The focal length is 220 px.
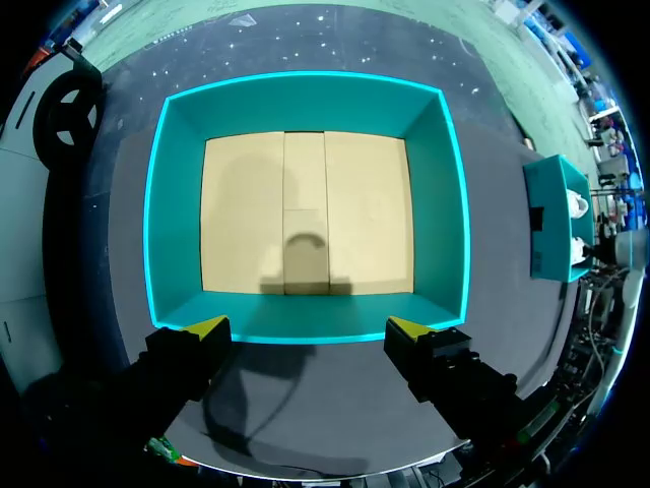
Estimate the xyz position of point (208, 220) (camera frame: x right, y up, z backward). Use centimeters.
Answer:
(-18.0, 3.8, -32.2)

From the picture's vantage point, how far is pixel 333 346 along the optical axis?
1.098 feet

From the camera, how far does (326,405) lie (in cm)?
33.6

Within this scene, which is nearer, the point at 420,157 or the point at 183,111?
the point at 183,111

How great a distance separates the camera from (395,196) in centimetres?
33.2

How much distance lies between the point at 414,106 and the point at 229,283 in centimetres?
39.1

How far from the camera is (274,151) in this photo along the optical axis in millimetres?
322

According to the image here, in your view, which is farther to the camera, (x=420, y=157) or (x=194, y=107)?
(x=420, y=157)

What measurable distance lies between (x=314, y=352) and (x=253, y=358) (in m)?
0.110

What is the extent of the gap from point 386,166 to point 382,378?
0.387m

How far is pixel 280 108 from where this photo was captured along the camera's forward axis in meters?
0.257

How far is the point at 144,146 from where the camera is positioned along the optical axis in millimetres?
314

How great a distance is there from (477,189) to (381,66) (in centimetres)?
32.7

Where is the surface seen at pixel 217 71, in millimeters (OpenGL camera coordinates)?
(-215, 370, -314)

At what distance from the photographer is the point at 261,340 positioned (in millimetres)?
192

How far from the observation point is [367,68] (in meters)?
0.325

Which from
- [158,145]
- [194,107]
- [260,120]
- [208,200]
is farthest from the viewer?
[208,200]
